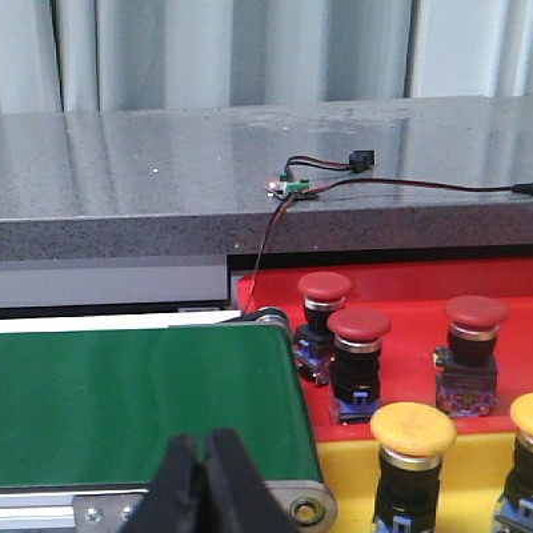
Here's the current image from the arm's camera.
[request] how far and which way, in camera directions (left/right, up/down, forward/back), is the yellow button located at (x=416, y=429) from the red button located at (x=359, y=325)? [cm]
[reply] right 0.3 cm, down 4.5 cm, back 9.4 cm
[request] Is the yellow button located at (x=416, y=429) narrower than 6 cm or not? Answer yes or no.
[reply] yes
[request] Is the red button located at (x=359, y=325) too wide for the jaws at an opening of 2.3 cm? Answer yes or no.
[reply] yes
